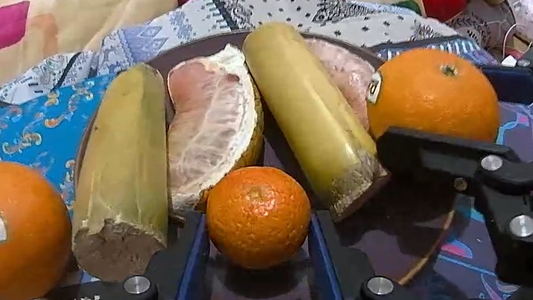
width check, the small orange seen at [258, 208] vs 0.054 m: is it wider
no

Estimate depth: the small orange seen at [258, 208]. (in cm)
Around 10.5 cm.

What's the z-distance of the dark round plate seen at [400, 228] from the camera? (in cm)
About 13.5 cm from the camera.

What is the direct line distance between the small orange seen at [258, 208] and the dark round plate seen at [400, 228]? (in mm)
Approximately 70 mm.

